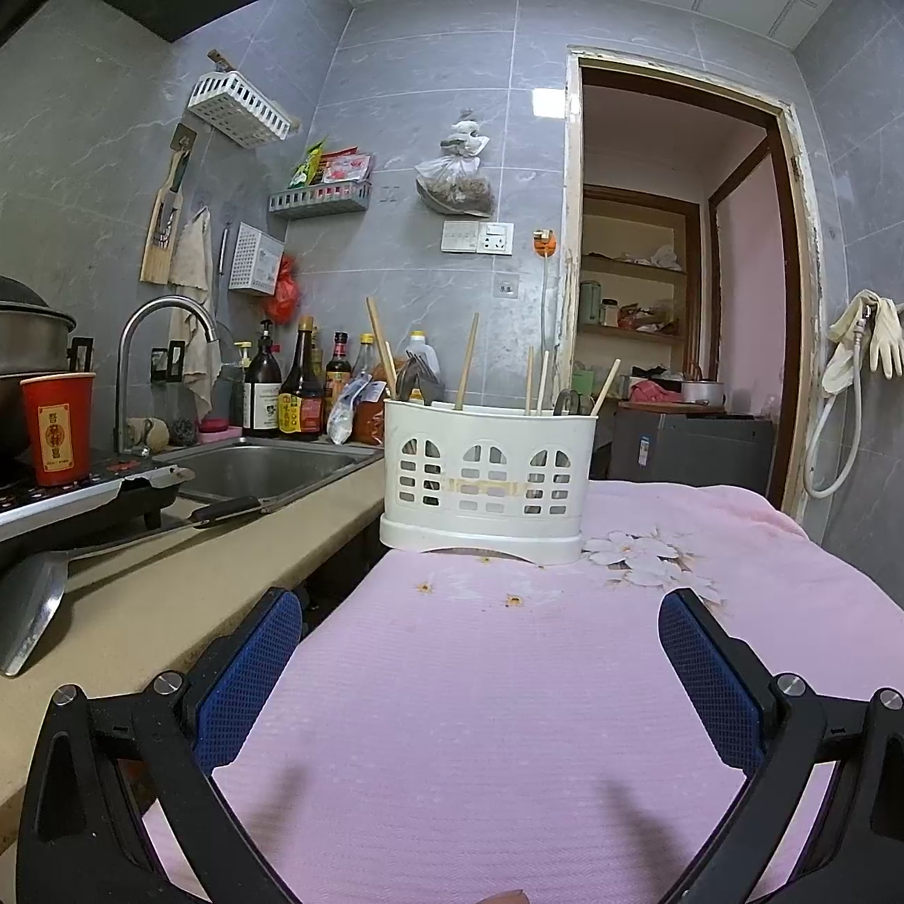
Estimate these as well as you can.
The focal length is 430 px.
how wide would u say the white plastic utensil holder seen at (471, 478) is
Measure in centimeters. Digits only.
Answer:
11.6
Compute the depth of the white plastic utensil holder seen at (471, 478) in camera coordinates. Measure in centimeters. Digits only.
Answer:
34.1
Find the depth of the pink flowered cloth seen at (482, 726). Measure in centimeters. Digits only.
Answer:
15.9
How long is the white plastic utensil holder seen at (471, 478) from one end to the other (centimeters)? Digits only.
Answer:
17.3
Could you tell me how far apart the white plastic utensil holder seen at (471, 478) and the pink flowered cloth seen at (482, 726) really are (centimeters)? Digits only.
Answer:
20.9
